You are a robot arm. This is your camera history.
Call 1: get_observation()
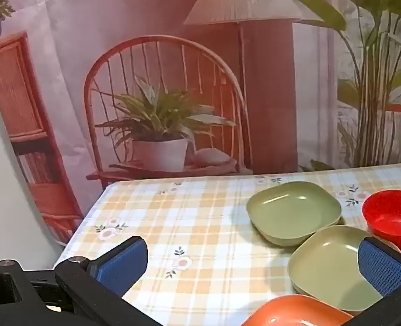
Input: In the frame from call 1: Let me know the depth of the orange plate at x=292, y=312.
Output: Maybe 0.372 meters.
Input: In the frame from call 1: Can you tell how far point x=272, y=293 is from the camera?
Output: Depth: 0.426 meters.
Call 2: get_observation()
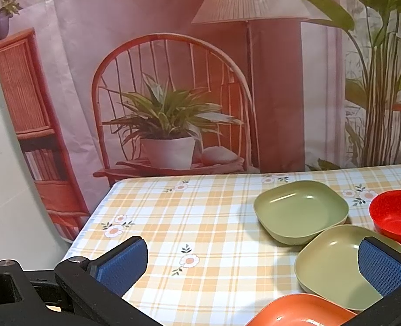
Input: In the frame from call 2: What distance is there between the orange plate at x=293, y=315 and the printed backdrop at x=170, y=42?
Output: roughly 0.601 meters
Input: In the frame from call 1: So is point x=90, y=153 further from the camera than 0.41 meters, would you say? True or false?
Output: true
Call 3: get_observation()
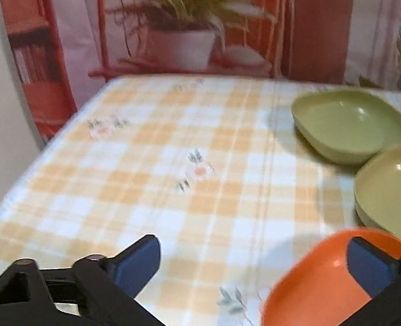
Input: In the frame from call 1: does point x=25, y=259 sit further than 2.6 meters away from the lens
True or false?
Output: false
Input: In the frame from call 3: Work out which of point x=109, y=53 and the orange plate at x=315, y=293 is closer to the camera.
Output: Going with the orange plate at x=315, y=293.
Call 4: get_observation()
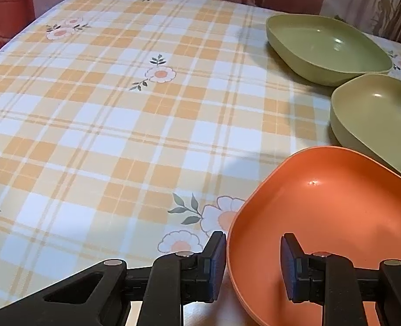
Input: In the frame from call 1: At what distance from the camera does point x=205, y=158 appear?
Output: Point x=205, y=158 sits about 0.827 meters away.
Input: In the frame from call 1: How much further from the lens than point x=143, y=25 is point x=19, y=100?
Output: My estimate is 0.164 meters.
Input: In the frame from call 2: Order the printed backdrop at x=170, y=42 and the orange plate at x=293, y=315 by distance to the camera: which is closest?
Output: The orange plate is nearer the lens.
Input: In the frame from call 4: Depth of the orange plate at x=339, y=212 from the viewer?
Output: 0.212 meters, roughly.
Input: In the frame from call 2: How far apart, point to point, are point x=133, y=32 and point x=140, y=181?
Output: approx 0.351 meters
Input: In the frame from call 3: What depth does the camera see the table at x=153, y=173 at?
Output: Its depth is about 0.387 meters.
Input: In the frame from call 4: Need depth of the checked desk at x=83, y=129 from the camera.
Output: I'd estimate 0.273 meters.
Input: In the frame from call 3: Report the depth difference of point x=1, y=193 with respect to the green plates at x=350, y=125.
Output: Depth difference is 0.606 meters.
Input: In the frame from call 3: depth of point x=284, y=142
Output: About 0.411 meters from the camera.
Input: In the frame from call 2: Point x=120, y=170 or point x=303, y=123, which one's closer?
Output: Closer: point x=303, y=123
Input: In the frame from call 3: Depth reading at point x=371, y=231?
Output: Approximately 0.245 meters.
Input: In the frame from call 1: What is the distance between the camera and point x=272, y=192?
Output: About 0.601 meters from the camera.
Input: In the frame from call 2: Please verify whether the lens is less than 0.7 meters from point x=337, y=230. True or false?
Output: true
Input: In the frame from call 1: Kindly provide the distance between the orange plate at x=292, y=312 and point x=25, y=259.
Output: ~1.142 meters
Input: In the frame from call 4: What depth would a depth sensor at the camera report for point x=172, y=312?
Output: 0.070 meters or so.
